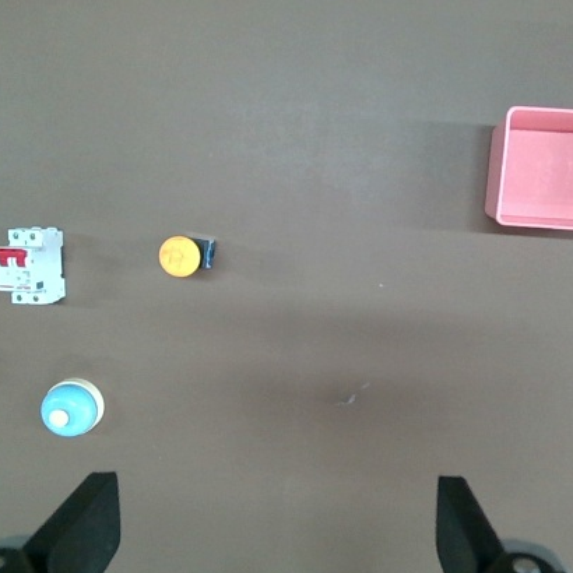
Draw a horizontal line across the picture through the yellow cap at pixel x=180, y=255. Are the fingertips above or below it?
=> below
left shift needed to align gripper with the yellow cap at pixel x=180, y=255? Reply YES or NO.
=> YES
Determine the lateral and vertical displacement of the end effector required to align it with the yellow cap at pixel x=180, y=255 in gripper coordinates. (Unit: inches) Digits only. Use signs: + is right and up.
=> [-4.6, 2.1]
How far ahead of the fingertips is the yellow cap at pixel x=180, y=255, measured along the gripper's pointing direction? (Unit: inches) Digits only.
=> 14.2
